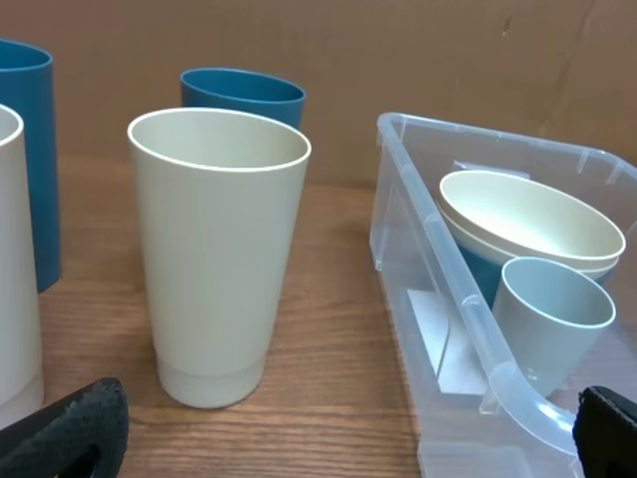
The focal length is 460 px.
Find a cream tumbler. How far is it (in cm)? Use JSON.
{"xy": [205, 200], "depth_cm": 20.3}
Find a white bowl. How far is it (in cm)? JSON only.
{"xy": [515, 212], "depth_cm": 47.3}
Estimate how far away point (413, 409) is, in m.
0.316
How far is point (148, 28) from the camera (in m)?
0.498
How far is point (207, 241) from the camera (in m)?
0.215
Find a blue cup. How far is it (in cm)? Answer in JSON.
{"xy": [230, 83], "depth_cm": 34.8}
